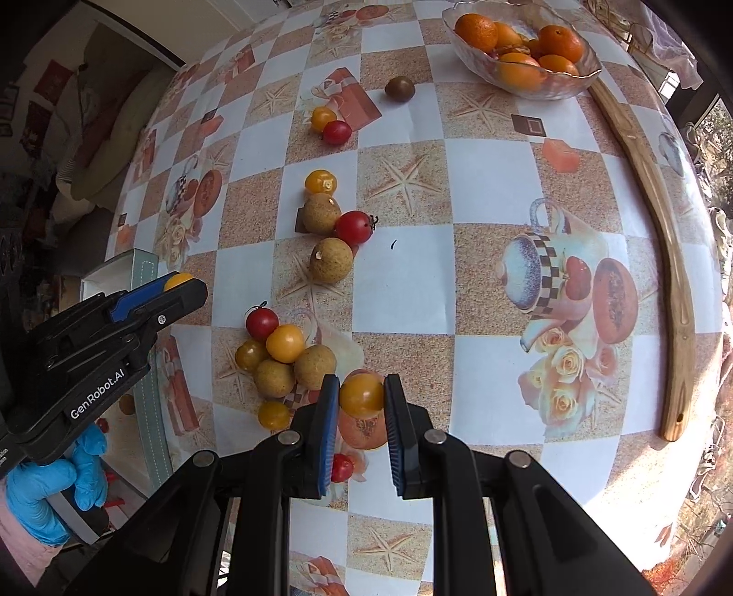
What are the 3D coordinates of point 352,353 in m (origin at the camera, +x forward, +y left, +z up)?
(0.174, 0.004, -0.025)

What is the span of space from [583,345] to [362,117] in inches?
8.82

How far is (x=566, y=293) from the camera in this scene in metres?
0.134

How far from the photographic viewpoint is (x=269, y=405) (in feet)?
0.577

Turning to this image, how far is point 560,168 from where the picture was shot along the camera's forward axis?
0.135 meters

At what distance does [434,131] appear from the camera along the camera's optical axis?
0.540 ft

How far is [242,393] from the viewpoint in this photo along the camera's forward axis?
0.201 metres

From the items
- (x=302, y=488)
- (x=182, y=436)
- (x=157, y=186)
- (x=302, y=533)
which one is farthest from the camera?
(x=157, y=186)

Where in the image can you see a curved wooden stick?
(659, 229)

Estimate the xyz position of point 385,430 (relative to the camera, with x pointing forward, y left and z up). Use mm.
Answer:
(165, -16, -73)

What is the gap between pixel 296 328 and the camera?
17.4 cm

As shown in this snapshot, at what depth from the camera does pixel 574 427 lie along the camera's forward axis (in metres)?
0.125

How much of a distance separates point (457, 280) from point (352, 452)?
12.7 centimetres

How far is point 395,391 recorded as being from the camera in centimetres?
9.8

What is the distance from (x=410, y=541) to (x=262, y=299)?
211 millimetres

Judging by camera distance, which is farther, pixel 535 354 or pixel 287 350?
pixel 287 350

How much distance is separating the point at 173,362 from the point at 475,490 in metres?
0.277

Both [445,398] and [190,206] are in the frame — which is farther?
[190,206]

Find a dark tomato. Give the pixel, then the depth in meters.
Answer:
[399, 87], 0.158 meters
